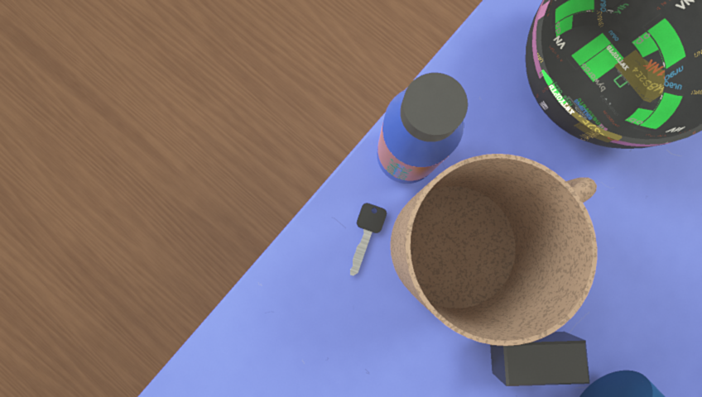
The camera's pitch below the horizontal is 84°.
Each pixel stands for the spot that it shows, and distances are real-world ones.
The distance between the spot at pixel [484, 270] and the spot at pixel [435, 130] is 13.5 cm.
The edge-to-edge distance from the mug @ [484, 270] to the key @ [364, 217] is 0.7 cm.
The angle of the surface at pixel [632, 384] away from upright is 0°.
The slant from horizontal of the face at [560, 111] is 88°.
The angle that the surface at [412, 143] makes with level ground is 69°.
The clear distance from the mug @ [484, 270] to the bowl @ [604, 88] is 3.2 cm.
